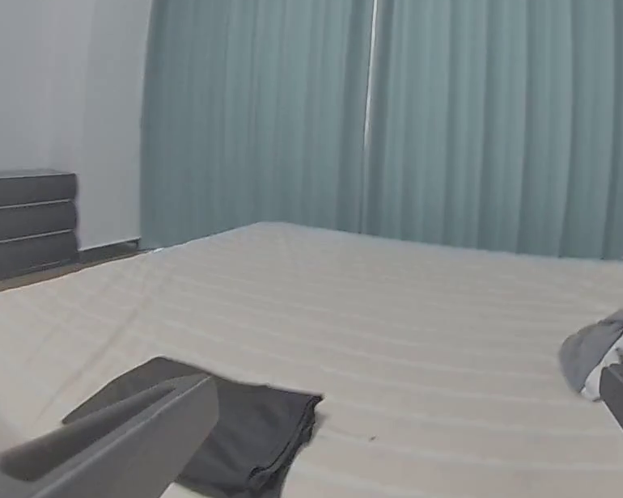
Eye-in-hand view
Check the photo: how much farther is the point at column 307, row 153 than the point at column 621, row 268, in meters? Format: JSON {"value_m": 0.98}
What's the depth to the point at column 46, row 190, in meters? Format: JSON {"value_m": 2.33}
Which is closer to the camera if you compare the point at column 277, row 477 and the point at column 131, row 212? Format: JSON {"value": "point at column 277, row 477"}
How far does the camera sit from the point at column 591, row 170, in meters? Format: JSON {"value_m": 1.59}
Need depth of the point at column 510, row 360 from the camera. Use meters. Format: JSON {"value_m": 0.75}
